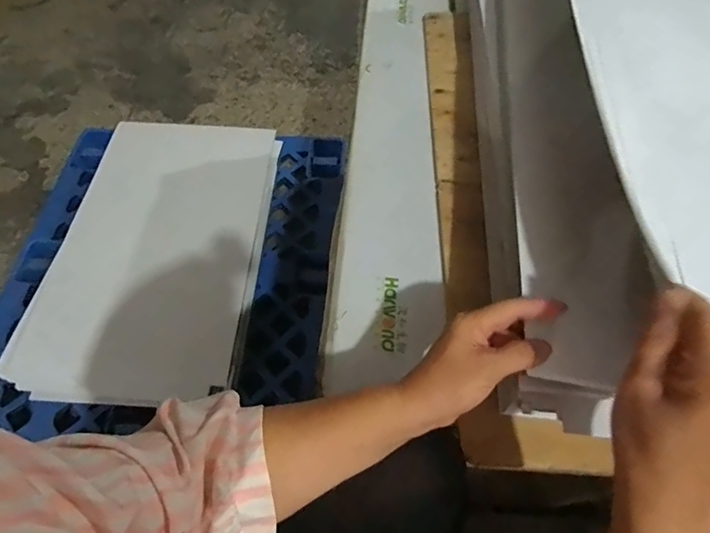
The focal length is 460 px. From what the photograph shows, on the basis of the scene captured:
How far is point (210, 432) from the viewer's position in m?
0.361

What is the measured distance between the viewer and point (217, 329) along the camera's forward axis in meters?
1.191

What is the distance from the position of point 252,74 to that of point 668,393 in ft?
6.763

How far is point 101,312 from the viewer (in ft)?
3.935

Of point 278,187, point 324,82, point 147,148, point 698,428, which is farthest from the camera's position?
point 324,82

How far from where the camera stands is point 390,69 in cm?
79.3

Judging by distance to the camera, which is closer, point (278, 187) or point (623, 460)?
point (623, 460)

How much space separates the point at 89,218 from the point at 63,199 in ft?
0.838

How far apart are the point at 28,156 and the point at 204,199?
88.1cm

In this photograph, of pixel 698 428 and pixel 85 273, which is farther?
pixel 85 273

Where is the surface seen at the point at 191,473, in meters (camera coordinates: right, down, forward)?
(-0.123, 0.156, 0.345)

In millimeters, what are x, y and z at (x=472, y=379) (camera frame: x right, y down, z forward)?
(87, 84, 345)

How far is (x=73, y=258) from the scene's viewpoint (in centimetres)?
122.3

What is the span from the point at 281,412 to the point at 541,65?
561 mm

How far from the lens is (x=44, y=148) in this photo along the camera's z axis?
172.3 centimetres

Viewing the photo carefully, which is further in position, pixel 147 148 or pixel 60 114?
pixel 60 114

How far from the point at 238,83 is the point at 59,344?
4.107 feet

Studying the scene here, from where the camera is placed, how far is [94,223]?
128.5 centimetres

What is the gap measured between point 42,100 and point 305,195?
1.176 meters

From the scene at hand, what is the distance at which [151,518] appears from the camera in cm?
30.6

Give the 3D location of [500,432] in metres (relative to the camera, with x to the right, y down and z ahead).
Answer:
(0.144, 0.164, 0.463)

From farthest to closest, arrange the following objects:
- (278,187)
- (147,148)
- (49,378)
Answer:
1. (278,187)
2. (147,148)
3. (49,378)

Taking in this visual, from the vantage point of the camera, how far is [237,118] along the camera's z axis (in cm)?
189.8
